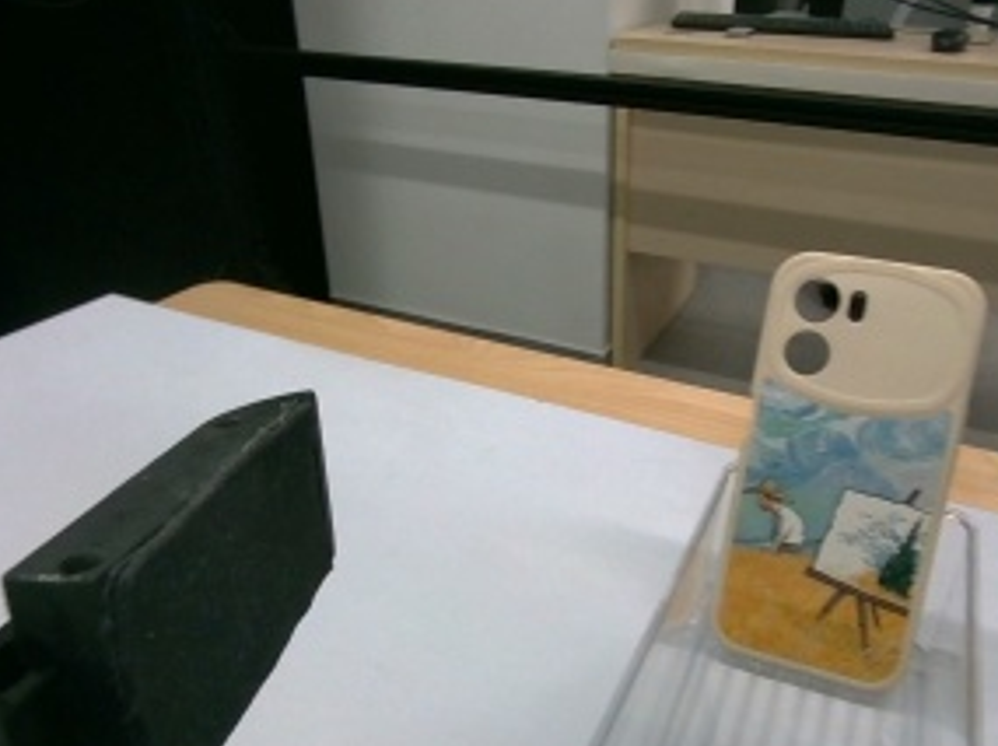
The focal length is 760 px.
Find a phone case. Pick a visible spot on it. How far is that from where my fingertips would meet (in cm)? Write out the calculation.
Where the fingertips would meet: at (674, 414), depth: about 11.2 cm
Phone case: at (870, 330), depth: about 29.3 cm
Ahead = object depth - fingertip depth = 29.3 - 11.2 = 18.1 cm
Right of the fingertips: about 9.0 cm
Down from the fingertips: about -2.1 cm
Total distance = sqrt(ahead^2 + right^2 + down^2) = sqrt(18.1^2 + 9.0^2 + (-2.1)^2) = 20.3 cm
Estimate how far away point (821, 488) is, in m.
0.301
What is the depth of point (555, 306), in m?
1.738
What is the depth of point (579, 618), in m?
0.340
